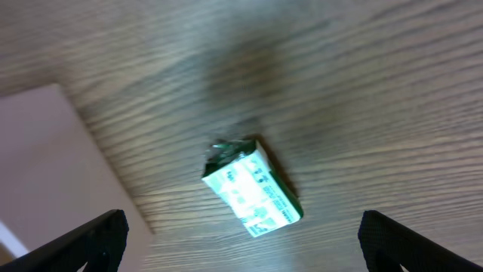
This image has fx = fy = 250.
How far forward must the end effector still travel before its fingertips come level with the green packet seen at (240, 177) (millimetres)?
Approx. 105 mm
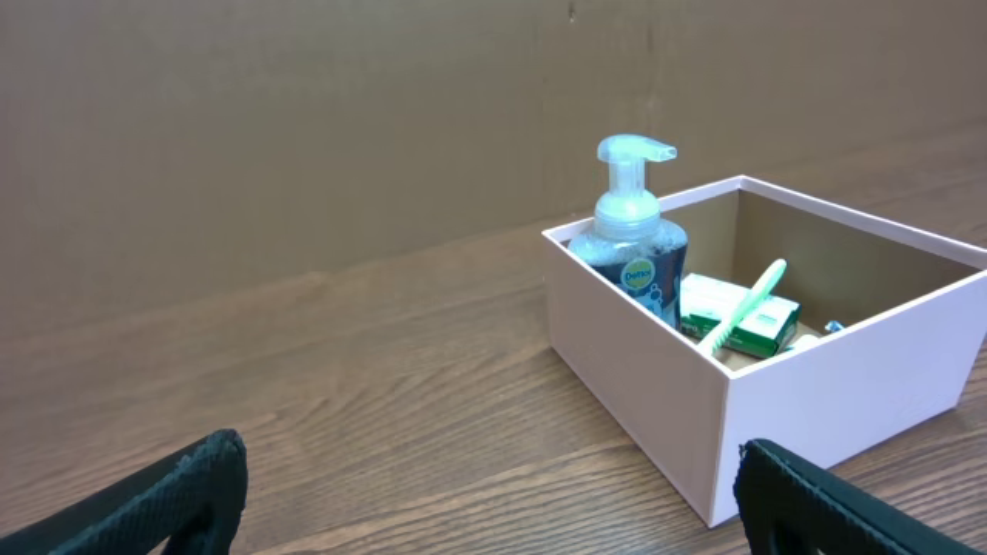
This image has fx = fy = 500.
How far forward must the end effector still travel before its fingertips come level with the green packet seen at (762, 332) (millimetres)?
Approx. 231 mm
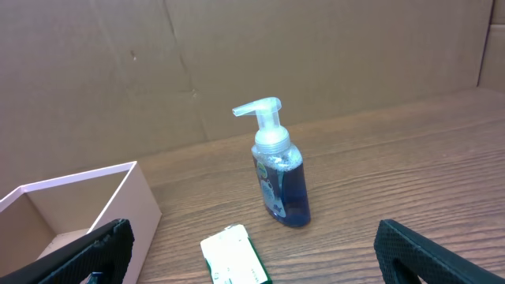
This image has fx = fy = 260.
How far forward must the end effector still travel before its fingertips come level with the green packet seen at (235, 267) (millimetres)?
Approx. 116 mm
